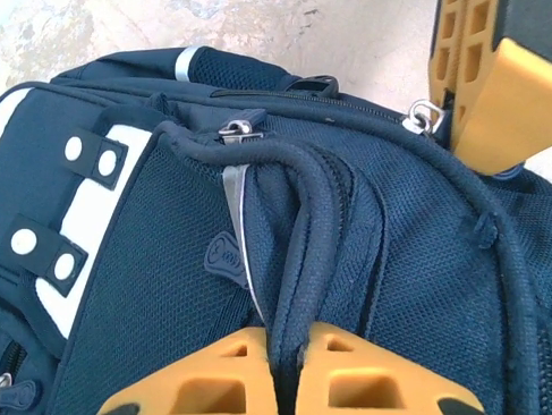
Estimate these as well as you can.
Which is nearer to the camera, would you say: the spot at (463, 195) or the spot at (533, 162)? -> The spot at (463, 195)
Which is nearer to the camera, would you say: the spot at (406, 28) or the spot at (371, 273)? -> The spot at (371, 273)
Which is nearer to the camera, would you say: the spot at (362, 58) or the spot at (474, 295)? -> The spot at (474, 295)
